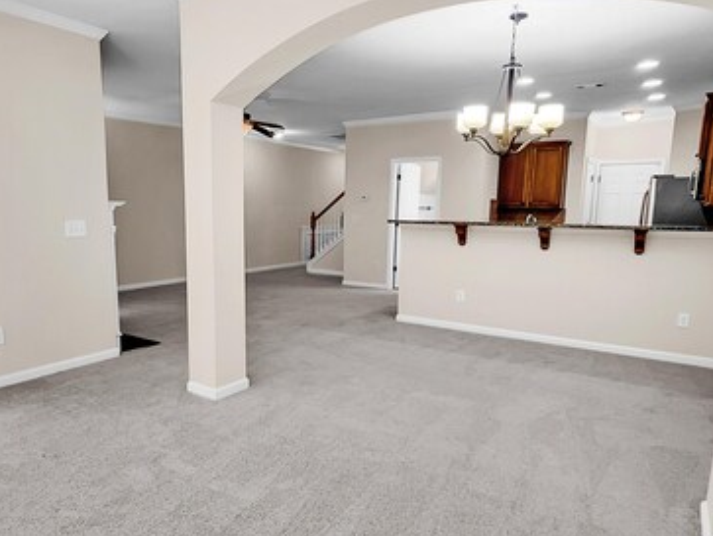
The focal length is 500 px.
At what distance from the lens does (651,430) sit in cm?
317

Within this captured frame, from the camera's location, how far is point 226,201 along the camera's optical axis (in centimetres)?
331

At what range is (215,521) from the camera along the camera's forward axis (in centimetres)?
200

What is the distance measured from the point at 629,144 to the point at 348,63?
18.8 ft

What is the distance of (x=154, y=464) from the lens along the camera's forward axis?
2.42 m

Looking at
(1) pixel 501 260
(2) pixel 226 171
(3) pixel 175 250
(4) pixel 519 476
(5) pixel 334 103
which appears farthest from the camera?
(3) pixel 175 250

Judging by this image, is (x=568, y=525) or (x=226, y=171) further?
(x=226, y=171)

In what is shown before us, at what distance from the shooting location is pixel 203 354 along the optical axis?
336 cm

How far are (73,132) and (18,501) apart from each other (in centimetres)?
282

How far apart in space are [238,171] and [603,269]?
139 inches

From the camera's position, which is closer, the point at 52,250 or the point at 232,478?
the point at 232,478

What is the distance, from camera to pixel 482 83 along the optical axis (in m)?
6.04

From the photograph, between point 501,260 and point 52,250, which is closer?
point 52,250

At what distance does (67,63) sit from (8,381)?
2437 mm

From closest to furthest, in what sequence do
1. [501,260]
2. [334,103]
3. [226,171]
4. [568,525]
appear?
[568,525]
[226,171]
[501,260]
[334,103]

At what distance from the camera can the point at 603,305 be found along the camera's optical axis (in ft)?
16.4

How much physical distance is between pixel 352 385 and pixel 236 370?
86cm

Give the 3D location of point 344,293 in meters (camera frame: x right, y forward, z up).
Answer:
(-0.24, 7.74, -0.41)

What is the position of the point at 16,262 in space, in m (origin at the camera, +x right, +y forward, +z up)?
(-2.52, 3.46, 0.04)

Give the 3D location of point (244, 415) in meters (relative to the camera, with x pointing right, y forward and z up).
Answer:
(-0.72, 3.07, -0.93)

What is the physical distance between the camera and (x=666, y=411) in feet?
11.5

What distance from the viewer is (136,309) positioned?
6.23 meters

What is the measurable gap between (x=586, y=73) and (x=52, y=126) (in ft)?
16.8
